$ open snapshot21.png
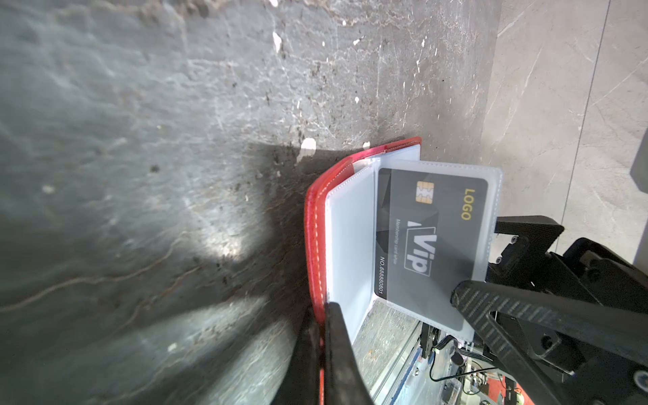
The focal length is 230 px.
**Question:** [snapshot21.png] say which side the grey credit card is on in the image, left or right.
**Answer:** right

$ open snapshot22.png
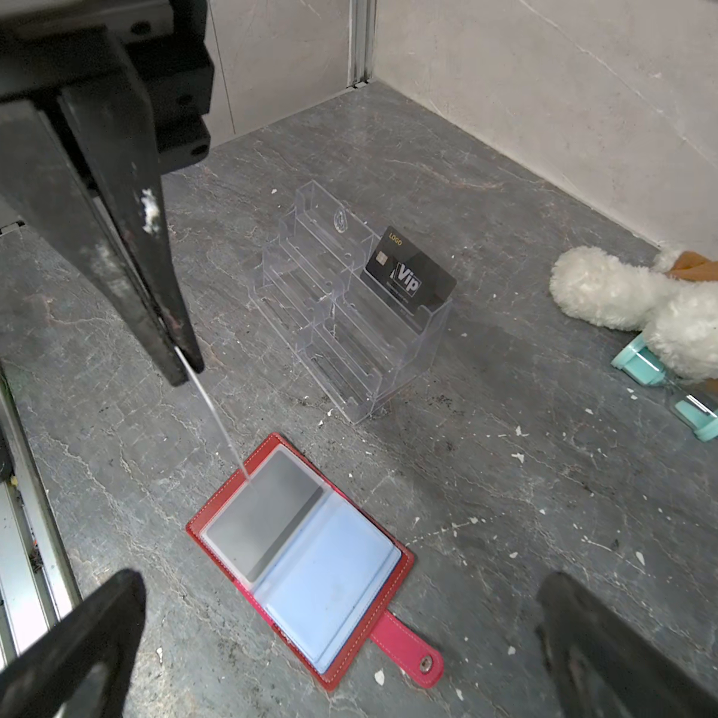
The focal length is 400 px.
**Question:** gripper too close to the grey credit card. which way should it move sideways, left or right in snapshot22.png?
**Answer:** right

